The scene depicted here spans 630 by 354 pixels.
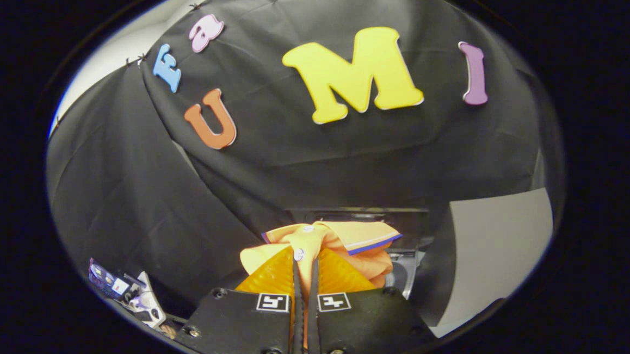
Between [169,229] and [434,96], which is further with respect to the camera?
[169,229]

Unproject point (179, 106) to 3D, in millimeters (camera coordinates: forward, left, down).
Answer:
(594, 665, -402)

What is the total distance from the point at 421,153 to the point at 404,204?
12.82 inches

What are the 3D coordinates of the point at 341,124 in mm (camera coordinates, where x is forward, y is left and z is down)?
(553, -88, -200)

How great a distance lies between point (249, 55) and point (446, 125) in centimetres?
72.3

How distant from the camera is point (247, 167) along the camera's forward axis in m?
0.814

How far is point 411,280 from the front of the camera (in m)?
0.335

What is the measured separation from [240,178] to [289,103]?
1.730 feet

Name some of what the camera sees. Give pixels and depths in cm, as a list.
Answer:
- washing machine (407,261): 38.7 cm

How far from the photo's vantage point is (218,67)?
1.484 feet

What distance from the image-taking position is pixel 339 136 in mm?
590

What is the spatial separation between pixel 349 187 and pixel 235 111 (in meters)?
0.599

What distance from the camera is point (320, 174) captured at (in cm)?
73.9

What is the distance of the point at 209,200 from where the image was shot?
87.2cm

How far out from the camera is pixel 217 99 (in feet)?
1.817

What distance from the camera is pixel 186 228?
76.6 cm

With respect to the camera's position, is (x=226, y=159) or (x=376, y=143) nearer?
(x=376, y=143)

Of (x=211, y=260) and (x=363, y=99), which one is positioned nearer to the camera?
(x=363, y=99)
